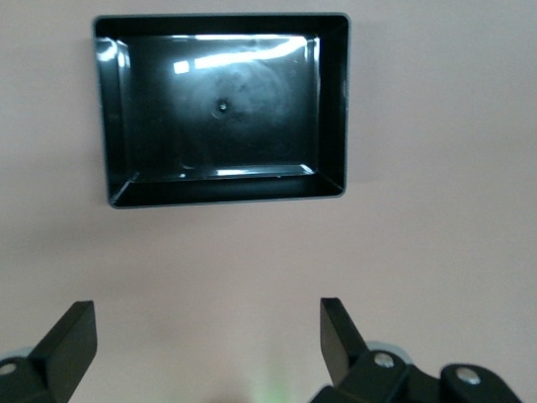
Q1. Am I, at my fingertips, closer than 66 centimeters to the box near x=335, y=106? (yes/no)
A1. yes

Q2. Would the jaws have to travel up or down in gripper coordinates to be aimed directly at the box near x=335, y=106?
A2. up

